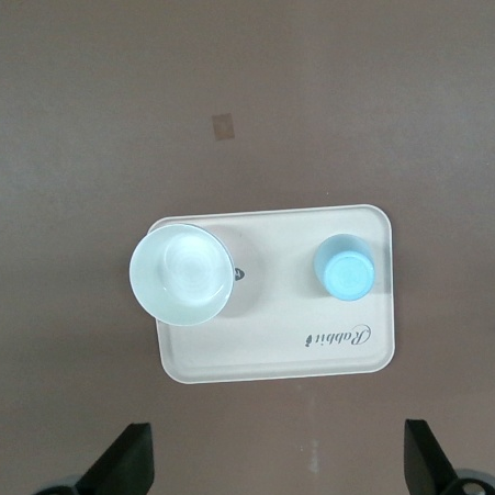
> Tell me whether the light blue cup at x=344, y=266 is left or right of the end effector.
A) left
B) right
B)
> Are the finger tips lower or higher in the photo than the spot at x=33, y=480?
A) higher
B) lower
A)
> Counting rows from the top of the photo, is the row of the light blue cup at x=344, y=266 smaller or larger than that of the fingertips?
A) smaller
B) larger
A)
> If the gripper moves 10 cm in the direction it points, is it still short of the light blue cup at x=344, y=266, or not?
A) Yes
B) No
A)
